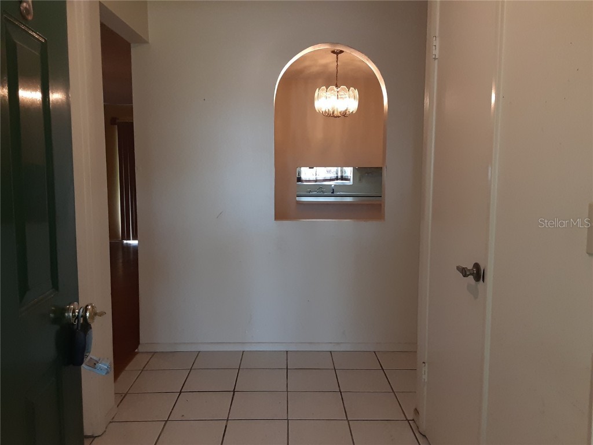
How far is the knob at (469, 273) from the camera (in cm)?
165.3
